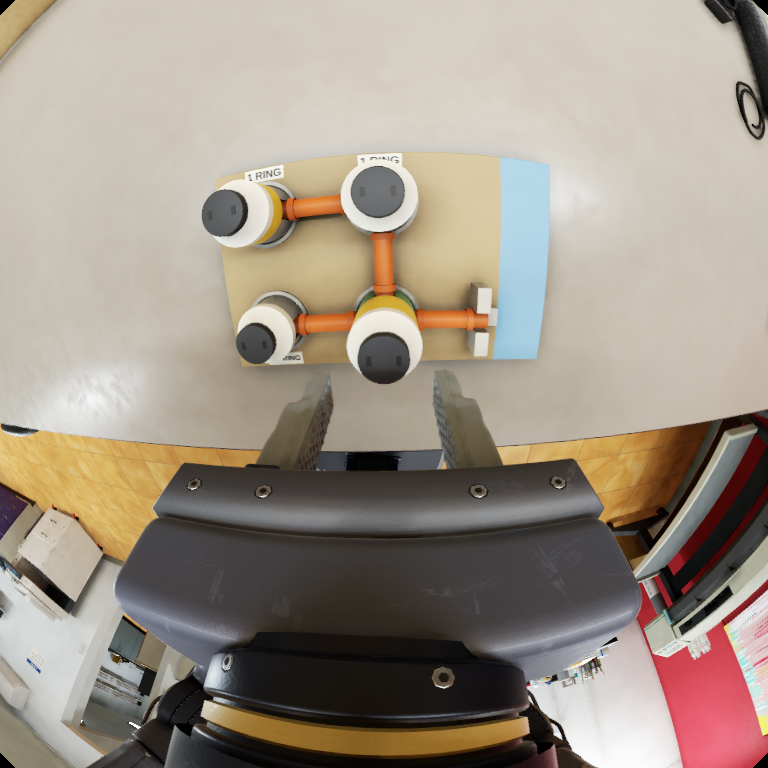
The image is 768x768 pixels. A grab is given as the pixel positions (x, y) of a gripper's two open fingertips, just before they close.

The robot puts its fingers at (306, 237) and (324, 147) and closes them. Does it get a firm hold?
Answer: No

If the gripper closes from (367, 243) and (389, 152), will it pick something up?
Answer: Yes

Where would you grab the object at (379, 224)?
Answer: [[331, 215], [429, 184]]

